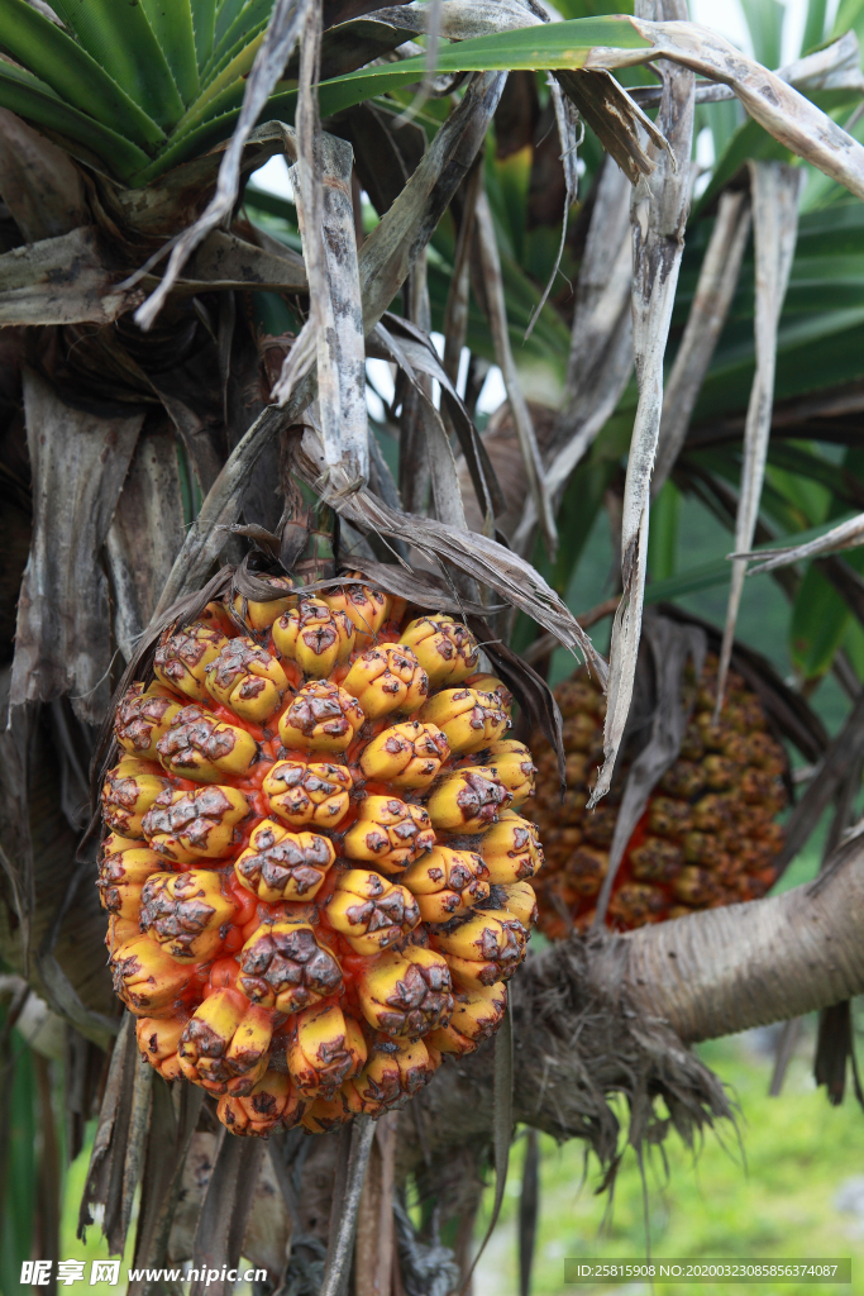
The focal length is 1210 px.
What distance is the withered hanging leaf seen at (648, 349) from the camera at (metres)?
Estimated at 0.471m.
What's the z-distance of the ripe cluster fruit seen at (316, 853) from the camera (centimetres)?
41.0cm, roughly.
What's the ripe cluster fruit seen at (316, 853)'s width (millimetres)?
About 153mm.
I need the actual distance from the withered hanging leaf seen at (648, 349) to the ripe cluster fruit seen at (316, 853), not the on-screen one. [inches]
They're about 9.1in apart.
